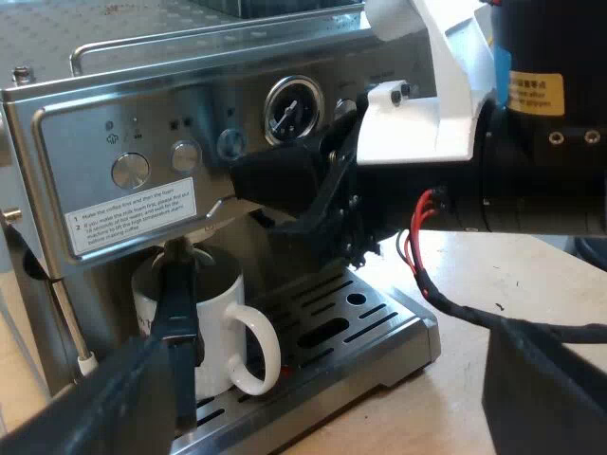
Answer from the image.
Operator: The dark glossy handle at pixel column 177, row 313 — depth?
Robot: ~31.4 centimeters
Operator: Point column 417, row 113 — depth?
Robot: ~24.9 centimeters
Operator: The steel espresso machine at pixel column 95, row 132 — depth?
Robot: ~27.1 centimeters
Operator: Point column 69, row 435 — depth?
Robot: ~7.9 centimeters
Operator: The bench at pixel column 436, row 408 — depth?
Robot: ~51.8 centimeters
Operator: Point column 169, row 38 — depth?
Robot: ~29.2 centimeters
